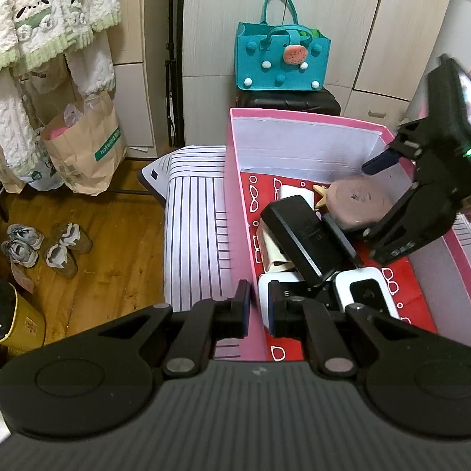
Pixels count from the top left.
- teal felt bag pixel: 283,58
- can see the case: Yes.
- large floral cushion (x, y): Not visible.
